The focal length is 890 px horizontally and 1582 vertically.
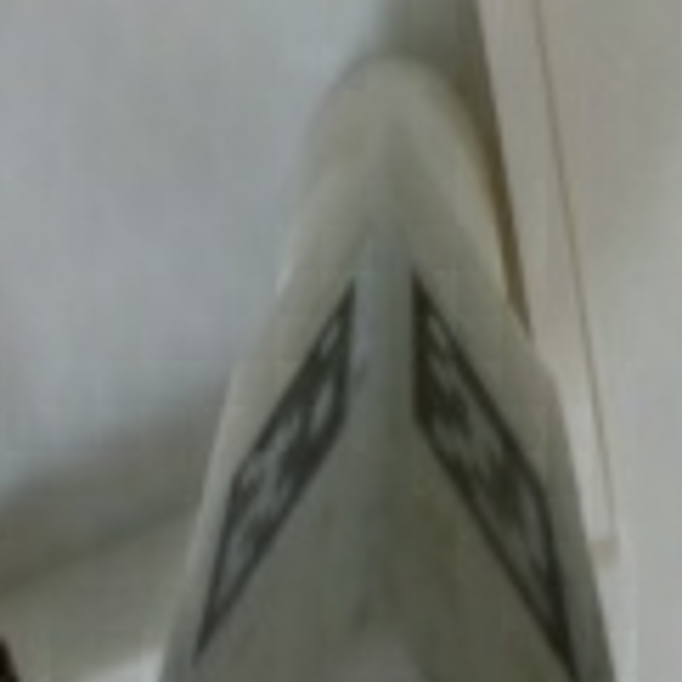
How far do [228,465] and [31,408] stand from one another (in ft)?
0.24

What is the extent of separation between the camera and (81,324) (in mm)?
156

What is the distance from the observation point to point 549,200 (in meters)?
0.12

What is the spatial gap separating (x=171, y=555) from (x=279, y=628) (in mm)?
94

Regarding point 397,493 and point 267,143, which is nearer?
point 397,493

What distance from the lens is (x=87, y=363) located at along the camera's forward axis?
0.517 ft

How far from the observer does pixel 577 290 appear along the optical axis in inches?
4.85

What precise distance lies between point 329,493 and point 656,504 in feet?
0.25

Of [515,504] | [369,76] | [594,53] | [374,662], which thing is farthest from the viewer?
[369,76]

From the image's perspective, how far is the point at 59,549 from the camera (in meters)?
0.17

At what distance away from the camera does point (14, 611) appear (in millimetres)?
164

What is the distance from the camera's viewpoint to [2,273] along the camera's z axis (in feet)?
0.51

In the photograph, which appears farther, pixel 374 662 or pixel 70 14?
pixel 70 14

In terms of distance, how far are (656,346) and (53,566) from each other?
109mm

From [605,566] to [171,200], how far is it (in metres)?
0.08

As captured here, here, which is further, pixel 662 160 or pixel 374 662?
pixel 662 160

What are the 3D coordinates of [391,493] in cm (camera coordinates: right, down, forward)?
(0.4, 0.6, 6.3)

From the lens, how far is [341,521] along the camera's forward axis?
0.07 metres

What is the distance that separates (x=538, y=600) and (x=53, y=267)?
0.337 ft

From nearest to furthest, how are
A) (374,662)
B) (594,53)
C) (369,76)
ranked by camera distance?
(374,662)
(594,53)
(369,76)

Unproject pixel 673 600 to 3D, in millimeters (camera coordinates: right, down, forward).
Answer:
(49, 22, 134)

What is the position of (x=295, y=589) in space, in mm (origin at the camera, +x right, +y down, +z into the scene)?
(-3, 10, 67)

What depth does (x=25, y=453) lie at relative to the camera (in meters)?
0.16
